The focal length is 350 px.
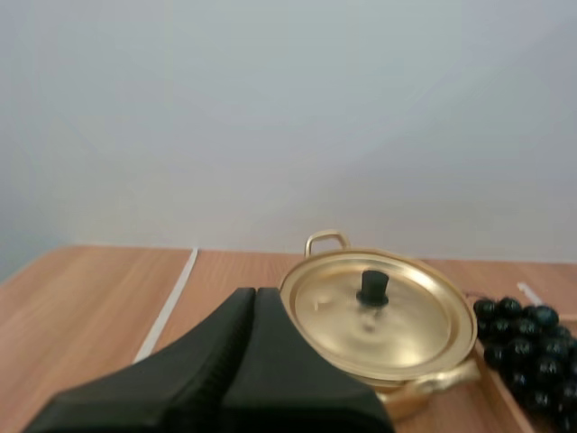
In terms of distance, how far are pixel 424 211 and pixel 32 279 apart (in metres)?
0.522

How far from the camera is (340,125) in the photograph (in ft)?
1.442

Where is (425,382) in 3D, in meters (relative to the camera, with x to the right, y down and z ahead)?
(0.082, 0.104, 0.217)

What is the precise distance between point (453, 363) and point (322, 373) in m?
0.216

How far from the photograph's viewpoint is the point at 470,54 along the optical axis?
0.402 m

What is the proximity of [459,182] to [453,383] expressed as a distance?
1.051 ft

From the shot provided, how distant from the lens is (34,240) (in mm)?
518

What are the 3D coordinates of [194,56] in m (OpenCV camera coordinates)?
(-0.118, -0.186, 0.407)

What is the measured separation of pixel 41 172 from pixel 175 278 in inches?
9.31

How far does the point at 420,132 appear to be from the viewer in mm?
441

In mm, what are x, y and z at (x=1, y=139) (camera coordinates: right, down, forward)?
(-383, -99, 453)

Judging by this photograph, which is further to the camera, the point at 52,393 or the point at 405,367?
the point at 52,393

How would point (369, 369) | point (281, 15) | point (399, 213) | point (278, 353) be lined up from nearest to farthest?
point (278, 353), point (369, 369), point (281, 15), point (399, 213)

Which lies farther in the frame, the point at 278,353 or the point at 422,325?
the point at 422,325

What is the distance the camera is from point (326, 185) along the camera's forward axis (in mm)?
474

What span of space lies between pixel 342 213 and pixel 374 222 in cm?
4.9

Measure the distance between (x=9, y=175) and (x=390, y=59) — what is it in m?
0.522

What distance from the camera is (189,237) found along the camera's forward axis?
51.2 centimetres

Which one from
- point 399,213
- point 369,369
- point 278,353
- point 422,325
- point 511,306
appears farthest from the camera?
point 399,213

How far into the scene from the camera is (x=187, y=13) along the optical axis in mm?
388

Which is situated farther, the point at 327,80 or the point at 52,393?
the point at 327,80

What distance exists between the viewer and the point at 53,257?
487mm

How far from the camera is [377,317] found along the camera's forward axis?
0.936ft
